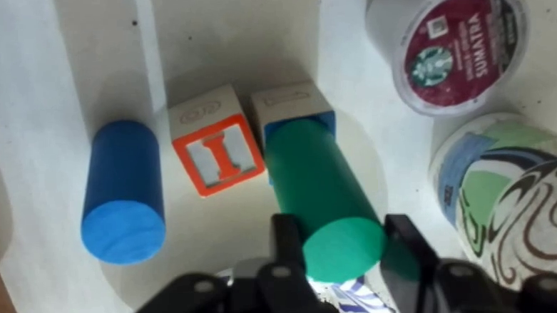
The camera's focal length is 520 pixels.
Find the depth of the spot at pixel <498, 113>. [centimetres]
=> 26.1 cm
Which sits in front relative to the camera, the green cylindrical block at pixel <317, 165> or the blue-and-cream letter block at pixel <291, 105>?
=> the green cylindrical block
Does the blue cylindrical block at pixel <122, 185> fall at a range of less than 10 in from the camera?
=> yes
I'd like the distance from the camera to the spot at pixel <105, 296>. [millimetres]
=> 267 mm
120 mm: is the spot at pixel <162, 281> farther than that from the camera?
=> yes
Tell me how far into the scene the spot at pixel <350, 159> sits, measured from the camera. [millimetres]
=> 258 mm
